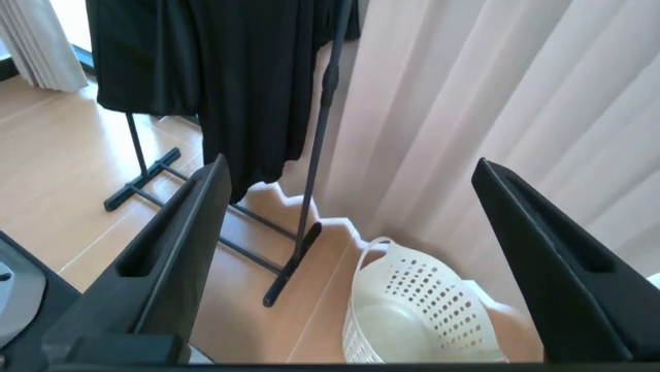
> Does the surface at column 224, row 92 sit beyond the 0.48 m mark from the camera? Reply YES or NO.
YES
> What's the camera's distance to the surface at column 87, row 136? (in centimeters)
The camera is 143.3 cm from the surface at column 87, row 136.
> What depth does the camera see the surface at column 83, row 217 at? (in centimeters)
Around 118.7 cm.
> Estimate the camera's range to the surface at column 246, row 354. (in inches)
Roughly 40.4 in.
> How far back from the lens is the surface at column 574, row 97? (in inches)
It's about 28.8 in away.
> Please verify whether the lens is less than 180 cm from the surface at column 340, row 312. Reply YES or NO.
YES
